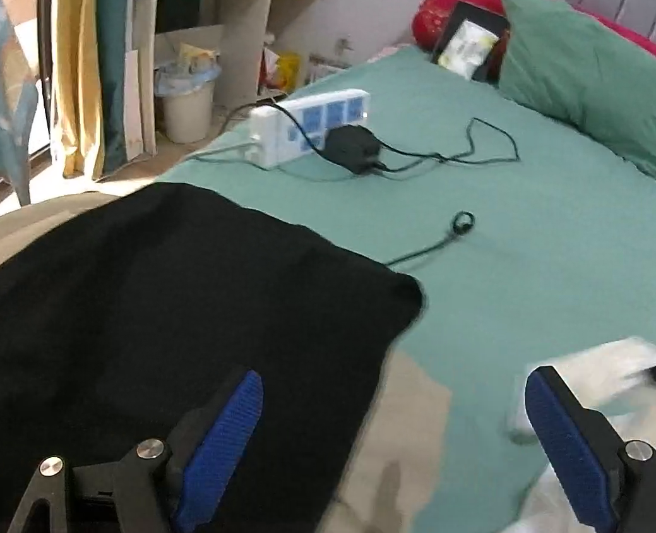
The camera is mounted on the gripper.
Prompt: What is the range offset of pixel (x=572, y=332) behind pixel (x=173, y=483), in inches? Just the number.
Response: 10.1

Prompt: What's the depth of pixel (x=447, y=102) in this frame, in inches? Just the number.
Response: 30.3

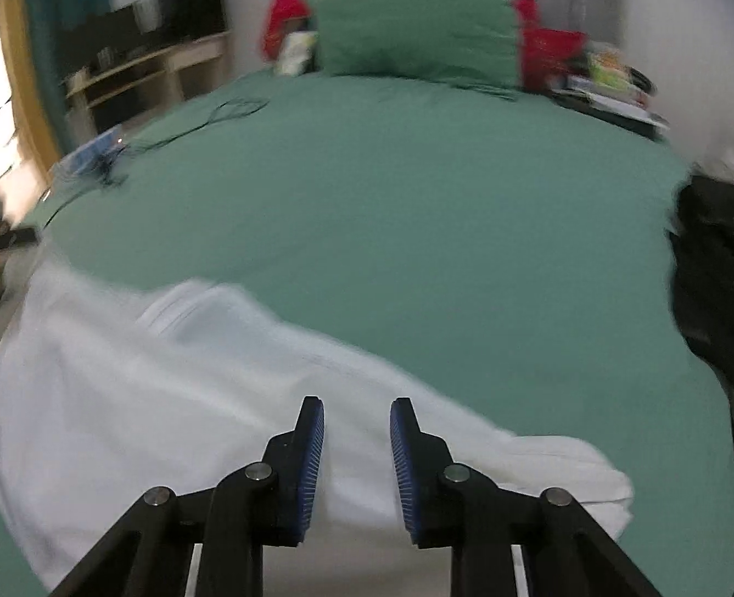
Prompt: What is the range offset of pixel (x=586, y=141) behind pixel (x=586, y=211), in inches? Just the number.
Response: 7.2

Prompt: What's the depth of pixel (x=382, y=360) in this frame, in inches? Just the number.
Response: 7.8

